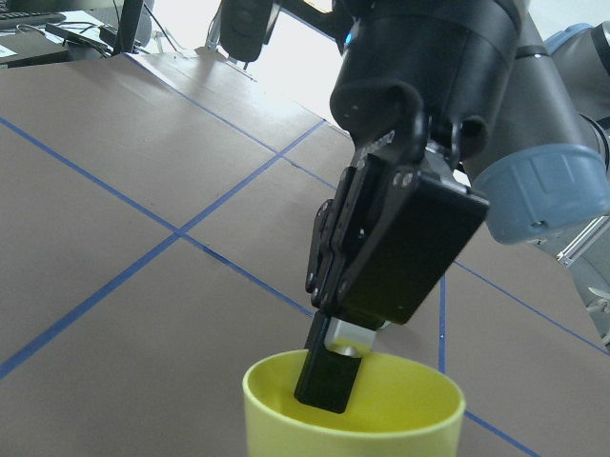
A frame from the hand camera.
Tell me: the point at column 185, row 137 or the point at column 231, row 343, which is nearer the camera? the point at column 231, row 343
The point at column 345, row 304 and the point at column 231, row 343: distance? 32.3 cm
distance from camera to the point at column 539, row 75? 27.4 cm
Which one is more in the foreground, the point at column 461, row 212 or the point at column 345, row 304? the point at column 461, row 212
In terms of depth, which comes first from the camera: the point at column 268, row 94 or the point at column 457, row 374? the point at column 457, row 374
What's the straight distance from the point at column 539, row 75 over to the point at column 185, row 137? 64.3 cm
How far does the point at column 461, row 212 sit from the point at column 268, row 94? 112.7 cm
